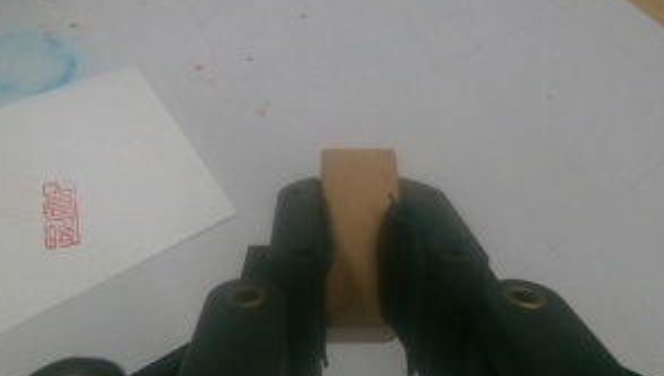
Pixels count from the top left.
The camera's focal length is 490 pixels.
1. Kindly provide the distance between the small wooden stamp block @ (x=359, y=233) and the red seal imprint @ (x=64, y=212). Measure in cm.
15.5cm
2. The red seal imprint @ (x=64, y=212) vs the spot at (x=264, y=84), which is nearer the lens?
the red seal imprint @ (x=64, y=212)
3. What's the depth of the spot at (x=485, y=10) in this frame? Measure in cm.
33.5cm
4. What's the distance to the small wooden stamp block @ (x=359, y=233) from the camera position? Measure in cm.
9.8cm
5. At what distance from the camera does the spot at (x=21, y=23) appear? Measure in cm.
25.3cm
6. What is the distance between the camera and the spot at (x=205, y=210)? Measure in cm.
21.2cm
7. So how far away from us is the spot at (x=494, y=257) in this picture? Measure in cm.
22.6cm
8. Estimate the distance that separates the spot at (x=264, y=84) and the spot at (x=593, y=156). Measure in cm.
18.5cm
